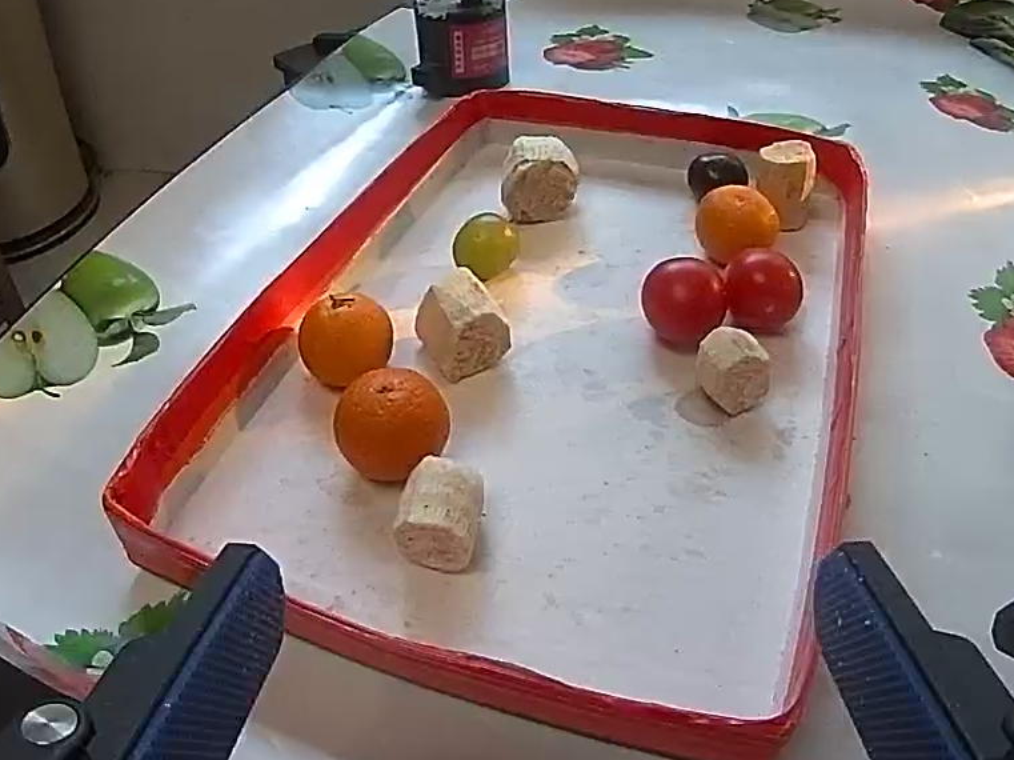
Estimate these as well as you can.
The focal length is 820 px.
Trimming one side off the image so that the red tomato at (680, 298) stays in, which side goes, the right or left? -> Left.
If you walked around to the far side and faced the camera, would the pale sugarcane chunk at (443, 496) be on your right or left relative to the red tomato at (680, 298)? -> Right.
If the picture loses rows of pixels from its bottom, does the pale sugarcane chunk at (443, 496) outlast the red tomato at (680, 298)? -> No.
